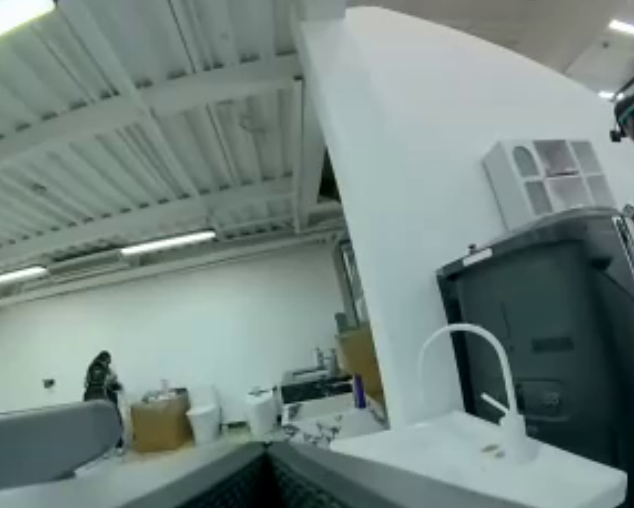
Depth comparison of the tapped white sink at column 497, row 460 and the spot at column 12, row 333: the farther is the spot at column 12, row 333.
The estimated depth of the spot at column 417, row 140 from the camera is 2.4m.
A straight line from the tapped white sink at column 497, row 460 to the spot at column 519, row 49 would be 6.4m long.
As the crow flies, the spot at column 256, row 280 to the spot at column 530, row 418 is 4.1m.
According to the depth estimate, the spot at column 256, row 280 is 4.7m from the camera.
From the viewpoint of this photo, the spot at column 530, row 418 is 0.9m away.
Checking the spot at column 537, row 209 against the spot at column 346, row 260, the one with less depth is the spot at column 537, row 209.
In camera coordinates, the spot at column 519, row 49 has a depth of 4.8m.
